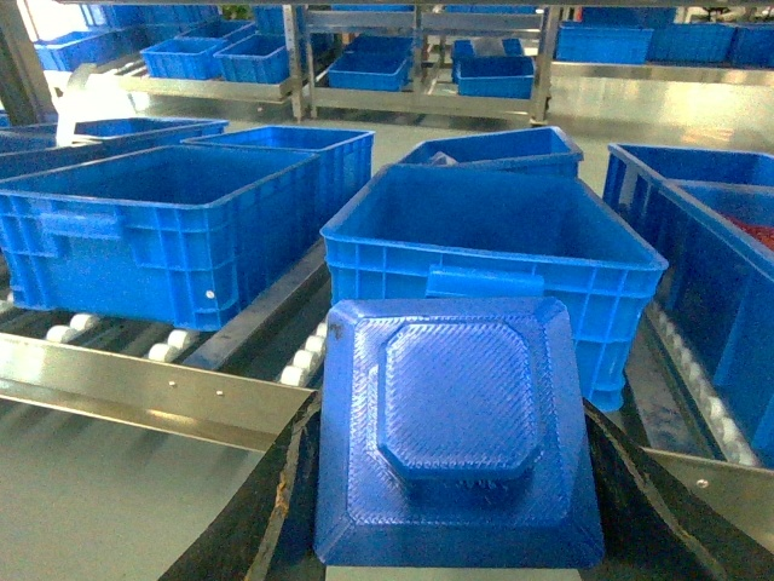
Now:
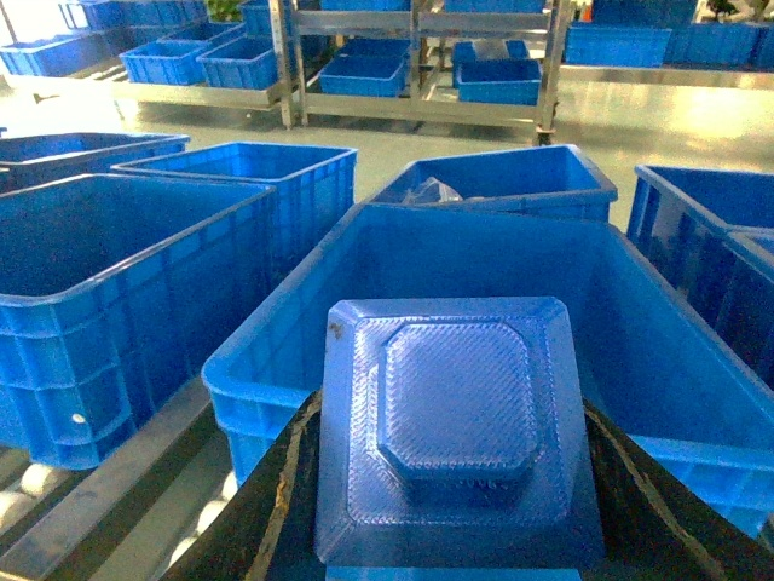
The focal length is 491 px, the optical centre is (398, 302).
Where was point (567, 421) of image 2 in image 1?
on the gripper
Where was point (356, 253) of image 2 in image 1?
[386, 199]
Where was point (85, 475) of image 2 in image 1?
[212, 333]
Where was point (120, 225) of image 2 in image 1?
[190, 187]
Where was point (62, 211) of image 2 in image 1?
[150, 173]
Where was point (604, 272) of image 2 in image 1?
[572, 212]
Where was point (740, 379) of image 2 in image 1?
[637, 243]
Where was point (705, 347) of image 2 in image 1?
[622, 233]
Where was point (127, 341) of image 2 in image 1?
[237, 247]
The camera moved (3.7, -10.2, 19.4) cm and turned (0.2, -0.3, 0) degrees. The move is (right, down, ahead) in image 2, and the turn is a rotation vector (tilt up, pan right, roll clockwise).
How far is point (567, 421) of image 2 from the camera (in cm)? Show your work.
Same point in image 1: it moves with the camera, so can't triangulate
Depth by eye ≈ 7.3 cm
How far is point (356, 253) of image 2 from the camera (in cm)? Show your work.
Same point in image 1: (386, 199)
Lens distortion: small
Without the rotation = (386, 199) rotated by (-0.2, 0.3, 0) degrees = (389, 201)
Shift in y = 201 - 253 = -52 px
Pixels from centre = 201 - 302 = -101 px
Depth = (focal length * move down - pixels from centre * move ahead) / shift = (491 * (-10.2) - (-101) * 19.4) / (-52) = (-5008.2 - (-1959.4)) / (-52) = -3048.8 / (-52) = 58.6 cm
